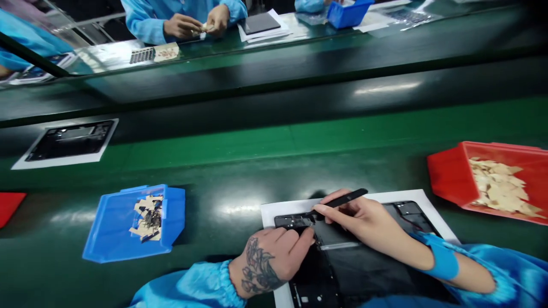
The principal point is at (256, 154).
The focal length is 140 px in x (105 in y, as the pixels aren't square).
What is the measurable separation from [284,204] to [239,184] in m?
0.10

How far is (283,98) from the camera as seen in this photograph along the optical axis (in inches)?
19.15

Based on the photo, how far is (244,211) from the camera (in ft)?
0.85

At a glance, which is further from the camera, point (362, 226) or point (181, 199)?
point (181, 199)

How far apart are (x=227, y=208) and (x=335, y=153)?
0.884 feet

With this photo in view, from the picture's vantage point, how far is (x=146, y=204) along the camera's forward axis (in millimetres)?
289

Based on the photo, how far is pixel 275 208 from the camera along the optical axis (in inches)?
10.00

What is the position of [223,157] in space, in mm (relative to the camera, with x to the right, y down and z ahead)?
(-79, 9, 328)

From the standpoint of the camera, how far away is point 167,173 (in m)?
0.33

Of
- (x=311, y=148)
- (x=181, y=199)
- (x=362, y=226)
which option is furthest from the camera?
(x=311, y=148)

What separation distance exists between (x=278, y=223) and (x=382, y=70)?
908mm

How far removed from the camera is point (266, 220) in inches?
9.70

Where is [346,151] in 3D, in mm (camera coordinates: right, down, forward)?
(195, -9, 296)

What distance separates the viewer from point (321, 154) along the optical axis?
0.986 feet

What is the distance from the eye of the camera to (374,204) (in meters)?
0.18

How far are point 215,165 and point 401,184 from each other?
37.4 cm

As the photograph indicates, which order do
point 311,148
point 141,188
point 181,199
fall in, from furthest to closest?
point 311,148, point 181,199, point 141,188

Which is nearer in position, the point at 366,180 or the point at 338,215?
the point at 338,215

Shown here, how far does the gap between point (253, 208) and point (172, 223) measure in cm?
13.9

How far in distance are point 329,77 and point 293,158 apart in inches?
19.81

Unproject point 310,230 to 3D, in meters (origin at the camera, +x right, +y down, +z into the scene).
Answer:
(0.084, 0.158, 0.213)

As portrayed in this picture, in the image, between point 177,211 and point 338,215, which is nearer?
point 338,215

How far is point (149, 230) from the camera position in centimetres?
25.8
